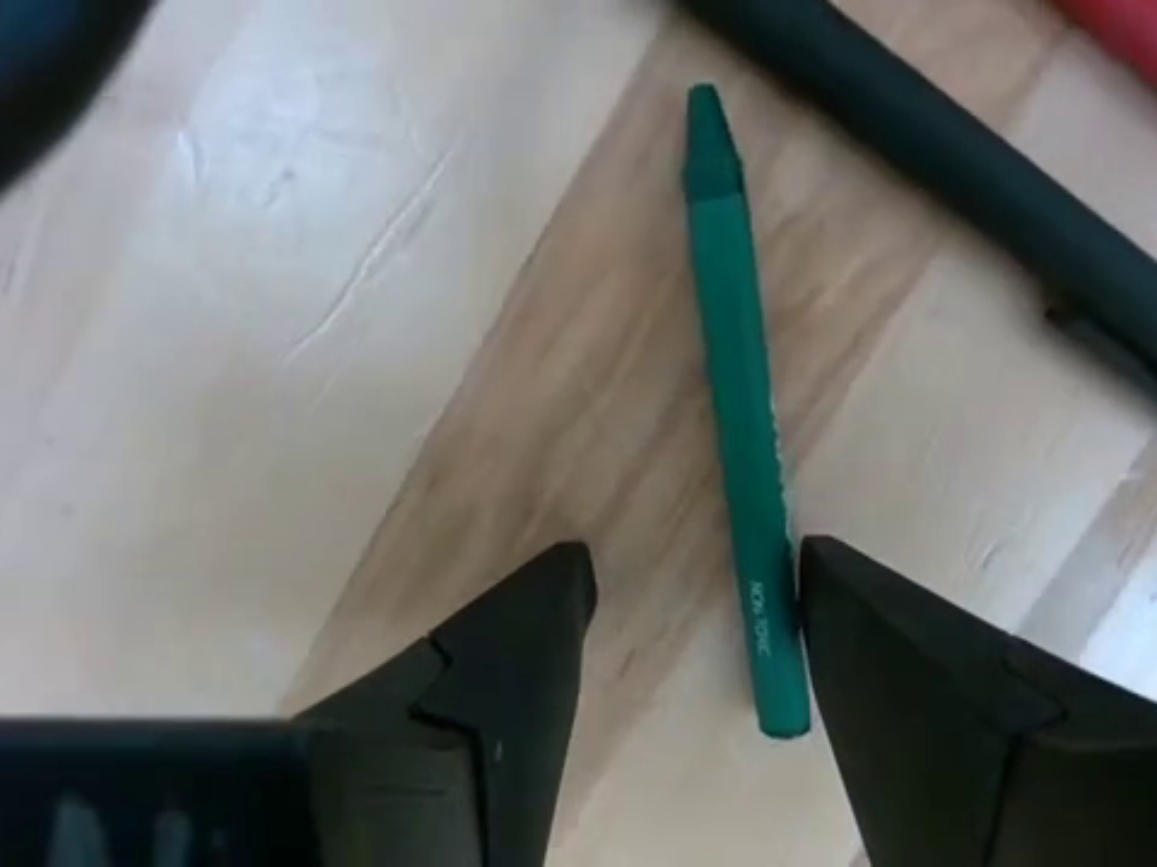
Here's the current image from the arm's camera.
| camera range to the green crayon at (738, 388) | 4 inches |
| the green crayon at (738, 388) len | 3 inches |
